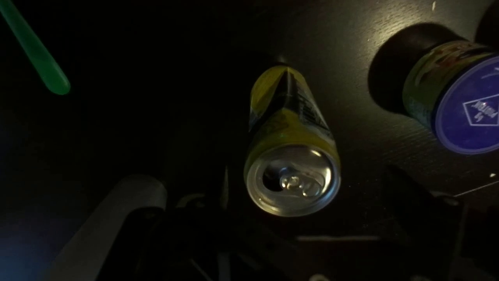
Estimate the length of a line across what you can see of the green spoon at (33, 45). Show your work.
Actual size ≈ 1.8 cm
Edges: (25, 52), (41, 41)
Size in the image = √((41 - 25)² + (52 - 41)²) = 19 px
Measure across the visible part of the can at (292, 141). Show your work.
Actual size ≈ 5.2 cm
Edges: (250, 138), (335, 145)
Size in the image = √((335 - 250)² + (145 - 138)²) = 85 px
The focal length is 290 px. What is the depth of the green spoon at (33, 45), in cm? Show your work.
Distance = focal length × actual size / size in the image = 290 × 1.8 / 19 = 27.5 cm
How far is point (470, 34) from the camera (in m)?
0.263
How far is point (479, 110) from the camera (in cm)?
23.5
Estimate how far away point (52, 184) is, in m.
0.337
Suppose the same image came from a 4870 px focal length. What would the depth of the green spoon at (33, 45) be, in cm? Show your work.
Distance = focal length × actual size / size in the image = 4870 × 1.8 / 19 = 461.4 cm
